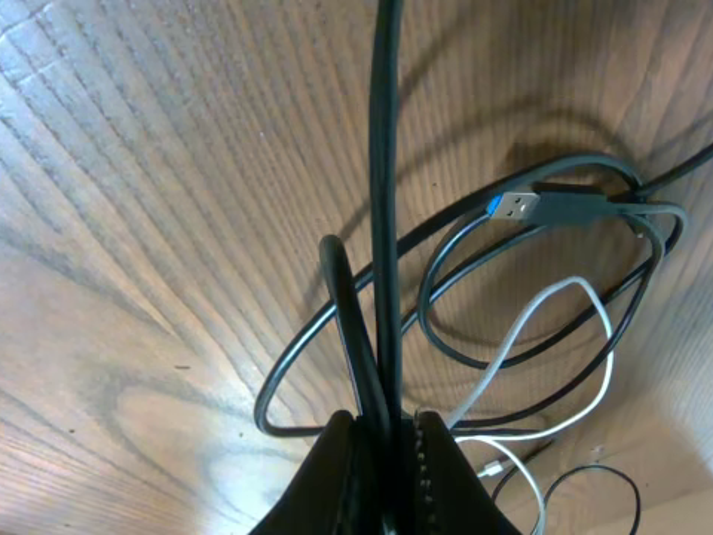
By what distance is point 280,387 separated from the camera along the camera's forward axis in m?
0.251

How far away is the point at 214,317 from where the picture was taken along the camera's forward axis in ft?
0.656

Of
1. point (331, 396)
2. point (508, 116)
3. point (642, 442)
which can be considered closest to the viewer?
point (508, 116)

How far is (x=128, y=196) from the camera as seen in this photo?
0.150m

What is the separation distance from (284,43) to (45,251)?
0.333ft

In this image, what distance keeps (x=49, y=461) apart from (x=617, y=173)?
303 millimetres

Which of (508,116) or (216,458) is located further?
(216,458)

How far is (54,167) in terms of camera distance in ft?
0.454

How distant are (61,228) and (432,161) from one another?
119 millimetres

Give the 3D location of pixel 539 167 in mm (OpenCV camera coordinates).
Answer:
(67, -37, 172)

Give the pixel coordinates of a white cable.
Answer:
(608,347)

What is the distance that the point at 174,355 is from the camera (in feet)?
0.697

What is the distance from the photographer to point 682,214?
0.696ft

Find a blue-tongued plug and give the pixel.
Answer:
(534, 208)

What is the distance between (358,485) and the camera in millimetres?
74

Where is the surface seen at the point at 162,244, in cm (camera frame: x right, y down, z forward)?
(-6.5, -0.8, 16.7)

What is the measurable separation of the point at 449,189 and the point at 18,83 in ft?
0.421

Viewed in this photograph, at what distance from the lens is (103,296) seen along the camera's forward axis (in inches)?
7.02
